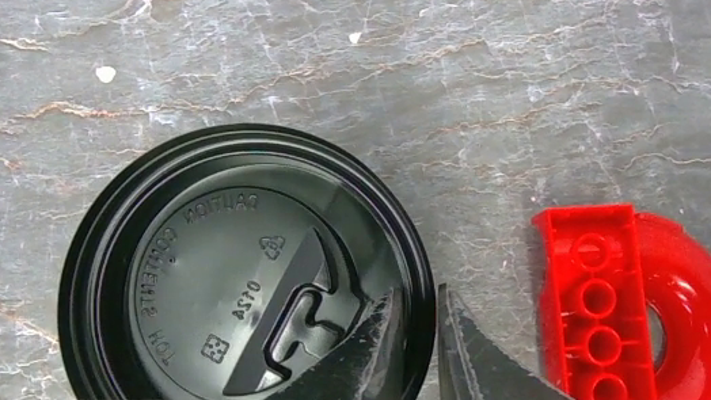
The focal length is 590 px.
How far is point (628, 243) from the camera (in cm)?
20.3
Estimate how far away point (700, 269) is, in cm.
21.1
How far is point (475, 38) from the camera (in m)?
0.234
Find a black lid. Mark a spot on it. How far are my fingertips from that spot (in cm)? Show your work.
Where the fingertips would meet: at (419, 302), depth ≈ 15.0 cm
Black lid: at (247, 235), depth ≈ 15.6 cm
Ahead = object depth - fingertip depth = 15.6 - 15.0 = 0.6 cm
Right of the fingertips ≈ -4.6 cm
Down from the fingertips ≈ -1.7 cm
Total distance = sqrt(ahead^2 + right^2 + down^2) = sqrt(0.6^2 + (-4.6)^2 + (-1.7)^2) = 4.9 cm
